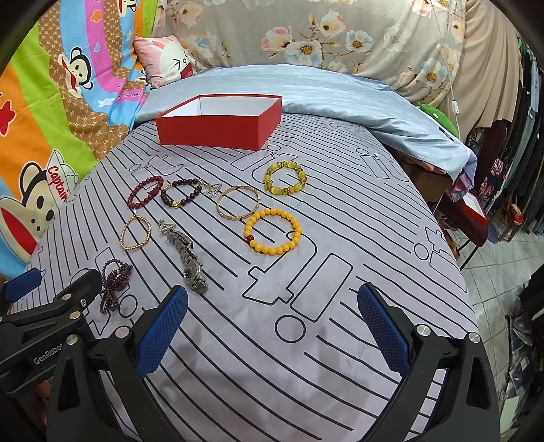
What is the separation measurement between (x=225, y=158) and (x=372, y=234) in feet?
0.83

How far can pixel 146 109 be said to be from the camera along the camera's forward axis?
1.627 feet

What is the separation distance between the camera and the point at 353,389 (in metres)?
0.12

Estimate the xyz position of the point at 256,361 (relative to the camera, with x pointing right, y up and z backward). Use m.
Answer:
(-0.013, -0.105, -0.143)

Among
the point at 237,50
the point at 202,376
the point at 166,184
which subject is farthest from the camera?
the point at 237,50

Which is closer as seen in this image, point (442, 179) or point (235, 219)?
point (235, 219)

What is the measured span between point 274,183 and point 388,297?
0.21 meters

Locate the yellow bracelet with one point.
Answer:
[284, 178]

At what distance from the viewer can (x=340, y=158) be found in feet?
1.14

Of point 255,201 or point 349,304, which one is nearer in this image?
point 349,304

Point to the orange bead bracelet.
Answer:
(273, 232)

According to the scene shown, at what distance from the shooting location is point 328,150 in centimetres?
36.6

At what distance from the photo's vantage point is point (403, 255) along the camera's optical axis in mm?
215

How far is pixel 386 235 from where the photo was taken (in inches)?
9.25

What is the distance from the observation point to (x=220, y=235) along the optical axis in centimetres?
23.0

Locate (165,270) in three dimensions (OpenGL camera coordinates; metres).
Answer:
(-0.111, -0.043, -0.194)

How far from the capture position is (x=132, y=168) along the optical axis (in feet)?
1.06

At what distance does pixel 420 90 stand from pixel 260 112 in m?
1.13

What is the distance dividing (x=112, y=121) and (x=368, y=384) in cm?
79.6

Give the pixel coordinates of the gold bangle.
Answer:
(238, 202)
